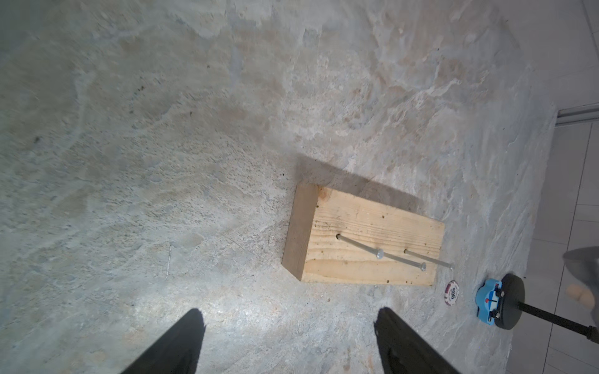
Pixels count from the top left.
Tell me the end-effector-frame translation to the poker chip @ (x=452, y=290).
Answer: Shift 27.2 cm to the right, 20.2 cm down and 18.3 cm forward.
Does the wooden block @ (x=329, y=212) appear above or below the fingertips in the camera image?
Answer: The wooden block @ (x=329, y=212) appears above the fingertips in the camera image.
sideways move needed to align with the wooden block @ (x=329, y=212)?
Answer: Best guess: 3.3 cm to the right.
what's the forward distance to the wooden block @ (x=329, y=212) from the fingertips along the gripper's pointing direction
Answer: 9.2 cm ahead.
